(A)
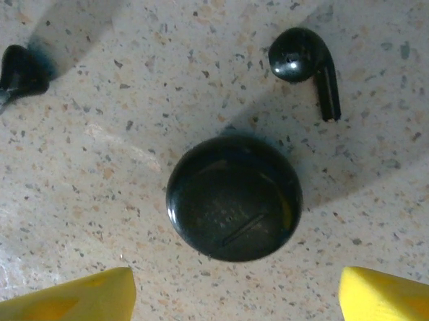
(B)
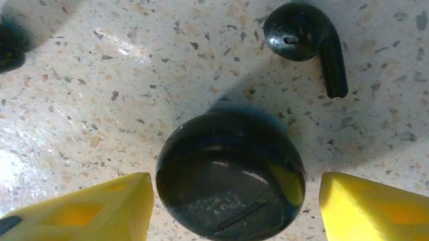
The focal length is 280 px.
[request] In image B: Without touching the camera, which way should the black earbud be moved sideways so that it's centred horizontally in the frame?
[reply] Left
